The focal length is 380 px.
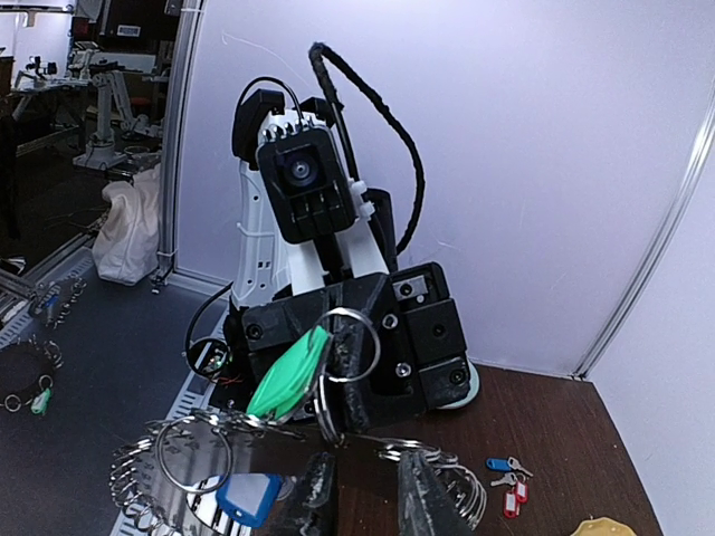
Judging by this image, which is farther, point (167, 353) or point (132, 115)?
point (132, 115)

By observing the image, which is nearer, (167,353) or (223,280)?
(167,353)

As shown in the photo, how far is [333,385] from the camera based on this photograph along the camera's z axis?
0.09 meters

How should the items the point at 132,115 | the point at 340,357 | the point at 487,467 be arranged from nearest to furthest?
the point at 340,357, the point at 487,467, the point at 132,115

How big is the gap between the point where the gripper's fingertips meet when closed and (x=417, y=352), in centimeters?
8.3

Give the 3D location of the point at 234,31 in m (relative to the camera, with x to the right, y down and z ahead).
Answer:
(-0.218, -0.395, 0.535)

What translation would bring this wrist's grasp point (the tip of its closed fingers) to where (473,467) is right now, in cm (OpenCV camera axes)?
(17.2, 26.3, 42.8)

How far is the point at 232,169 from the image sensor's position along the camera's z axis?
25.70 inches

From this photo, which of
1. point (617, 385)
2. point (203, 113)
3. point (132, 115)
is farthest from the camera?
point (132, 115)

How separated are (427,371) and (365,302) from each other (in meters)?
0.06

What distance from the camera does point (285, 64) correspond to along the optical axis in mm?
565

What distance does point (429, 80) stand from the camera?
573mm

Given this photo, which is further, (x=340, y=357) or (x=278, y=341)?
(x=278, y=341)

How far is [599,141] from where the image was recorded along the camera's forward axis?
23.40 inches

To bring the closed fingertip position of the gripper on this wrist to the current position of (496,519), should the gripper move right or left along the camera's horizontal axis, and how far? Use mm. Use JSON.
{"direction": "right", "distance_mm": 192}

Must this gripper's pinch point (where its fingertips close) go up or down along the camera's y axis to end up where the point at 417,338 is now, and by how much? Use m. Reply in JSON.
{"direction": "up", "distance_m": 0.021}

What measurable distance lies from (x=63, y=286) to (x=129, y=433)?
381mm

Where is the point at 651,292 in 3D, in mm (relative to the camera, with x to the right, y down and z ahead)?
(644, 61, 674)

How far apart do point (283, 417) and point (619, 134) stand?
76.8cm

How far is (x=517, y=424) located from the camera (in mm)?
618

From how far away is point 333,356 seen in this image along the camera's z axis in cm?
9.8

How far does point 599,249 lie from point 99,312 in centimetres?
99.6

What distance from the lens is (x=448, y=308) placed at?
0.17 meters

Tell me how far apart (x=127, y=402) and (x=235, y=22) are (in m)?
0.62

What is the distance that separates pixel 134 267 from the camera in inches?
25.29

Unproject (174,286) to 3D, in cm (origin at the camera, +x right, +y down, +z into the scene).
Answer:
(-38.2, 4.4, 70.9)

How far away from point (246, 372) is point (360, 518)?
0.28 metres
